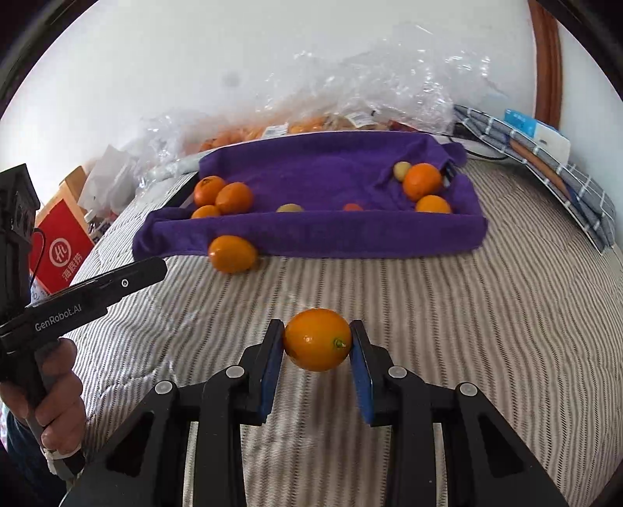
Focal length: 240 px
(1) Quick check: is the orange at pixel (317, 339) too wide for fingers that open to 0.068 m? True or false?
Solution: False.
(2) Does moving the orange at pixel (317, 339) to where the purple towel at pixel (327, 167) is mean moving it farther from the camera or closer to the camera?
Solution: farther
(3) With the orange at pixel (317, 339) as the fixed target, is the purple towel at pixel (327, 167) moved down or up in the image?
Solution: down
